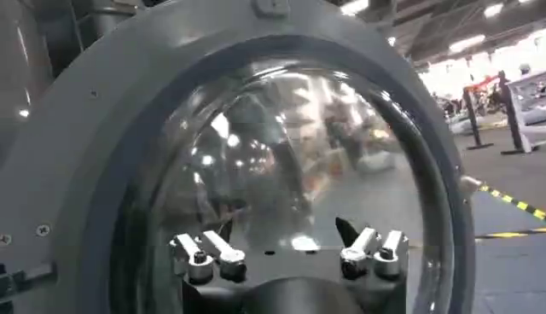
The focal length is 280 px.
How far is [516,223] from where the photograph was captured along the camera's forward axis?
1453 millimetres

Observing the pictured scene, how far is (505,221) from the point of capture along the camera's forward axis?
151.1 cm
